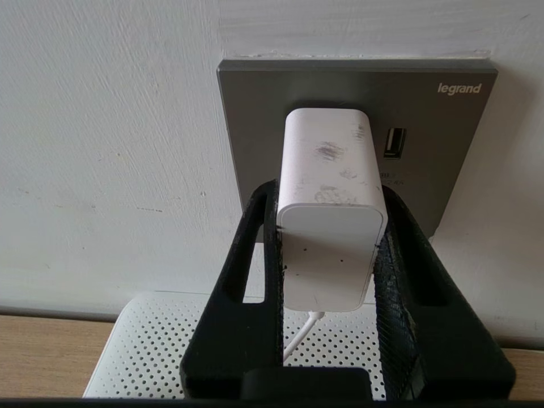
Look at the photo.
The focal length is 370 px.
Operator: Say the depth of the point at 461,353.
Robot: 6.7 cm
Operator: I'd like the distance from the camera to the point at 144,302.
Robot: 25.1 cm
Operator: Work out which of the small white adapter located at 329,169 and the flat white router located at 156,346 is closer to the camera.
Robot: the small white adapter
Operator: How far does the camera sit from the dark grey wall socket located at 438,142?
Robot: 12.8 cm
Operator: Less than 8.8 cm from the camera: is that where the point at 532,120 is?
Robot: no
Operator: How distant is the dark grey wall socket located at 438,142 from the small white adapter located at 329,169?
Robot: 5.1 cm
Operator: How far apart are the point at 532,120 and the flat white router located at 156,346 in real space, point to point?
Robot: 22.8 cm
